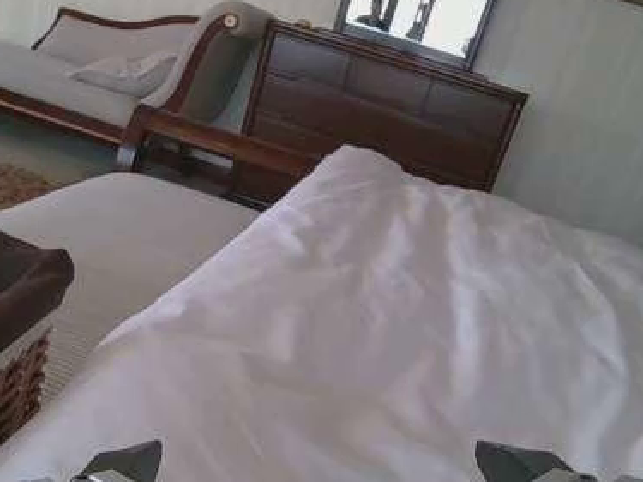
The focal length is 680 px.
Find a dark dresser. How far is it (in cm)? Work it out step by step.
Location: (330, 91)
Opposite edges: (256, 75), (506, 147)
Apparent size = sqrt((506 - 256)^2 + (147 - 75)^2) = 260 px
Real size: about 112.9 cm
Depth = focal length * real size / apparent size = 680 * 112.9 / 260 = 295.3 cm
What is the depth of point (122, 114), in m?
2.878
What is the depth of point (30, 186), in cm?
269.2
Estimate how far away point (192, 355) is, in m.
0.429
